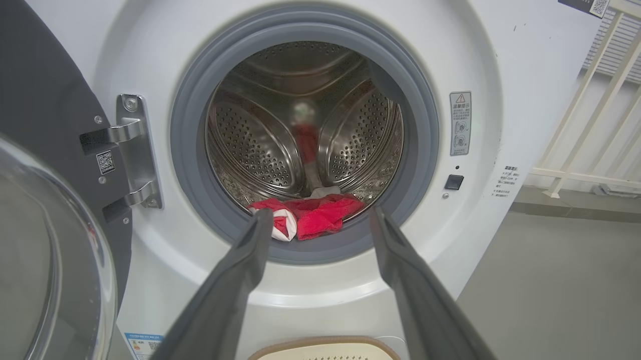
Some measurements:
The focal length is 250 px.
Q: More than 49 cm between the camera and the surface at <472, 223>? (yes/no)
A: No.
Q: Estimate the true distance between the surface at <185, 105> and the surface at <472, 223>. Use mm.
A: 417 mm.
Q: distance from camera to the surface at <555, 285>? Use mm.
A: 889 mm.
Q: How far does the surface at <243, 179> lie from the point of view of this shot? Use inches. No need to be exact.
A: 28 in.
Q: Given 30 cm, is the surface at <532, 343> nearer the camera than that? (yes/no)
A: No.
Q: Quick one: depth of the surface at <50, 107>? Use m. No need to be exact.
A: 0.17 m.
